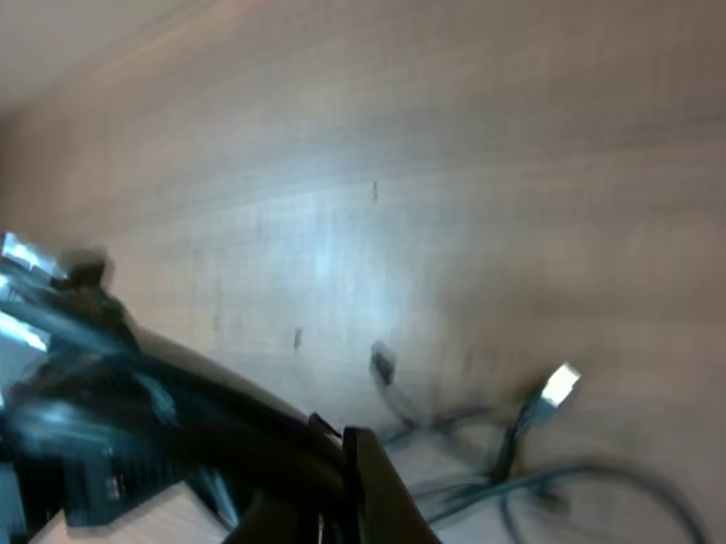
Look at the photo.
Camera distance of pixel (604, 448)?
about 28.8 centimeters

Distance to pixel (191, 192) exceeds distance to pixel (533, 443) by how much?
about 20.7 centimeters

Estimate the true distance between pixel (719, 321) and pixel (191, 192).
about 46.1 centimeters

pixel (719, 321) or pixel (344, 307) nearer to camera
pixel (719, 321)

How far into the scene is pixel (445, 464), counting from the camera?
about 33.8 centimeters

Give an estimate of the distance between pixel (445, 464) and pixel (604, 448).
about 10.1 centimeters

